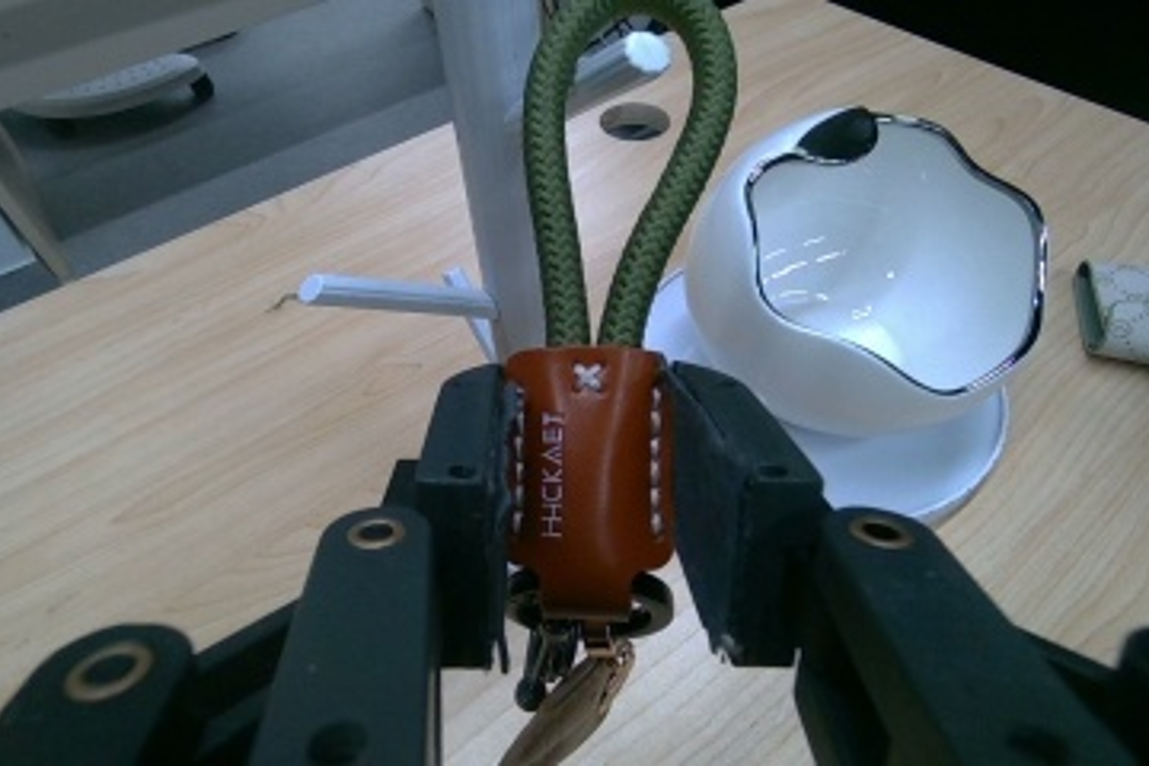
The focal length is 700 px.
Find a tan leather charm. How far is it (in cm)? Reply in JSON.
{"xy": [588, 477], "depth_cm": 9.1}
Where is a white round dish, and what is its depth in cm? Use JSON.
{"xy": [914, 470], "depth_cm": 28.4}
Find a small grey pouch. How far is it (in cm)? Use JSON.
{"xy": [1134, 298], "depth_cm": 32.6}
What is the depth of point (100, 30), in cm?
116.7
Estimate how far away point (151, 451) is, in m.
0.33
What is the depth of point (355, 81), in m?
1.70
